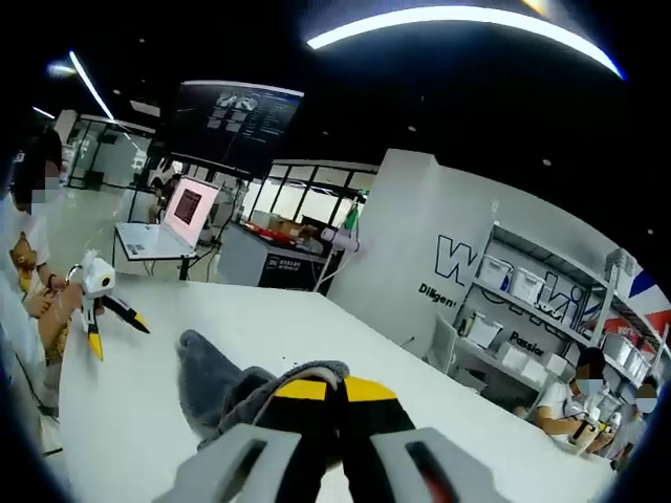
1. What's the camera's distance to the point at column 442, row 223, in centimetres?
Around 237.9 centimetres.
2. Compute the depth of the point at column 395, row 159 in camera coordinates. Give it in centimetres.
That's 267.0 centimetres.
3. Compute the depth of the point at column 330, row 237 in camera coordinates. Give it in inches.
It's roughly 91.3 inches from the lens.
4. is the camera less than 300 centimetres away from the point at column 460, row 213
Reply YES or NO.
YES
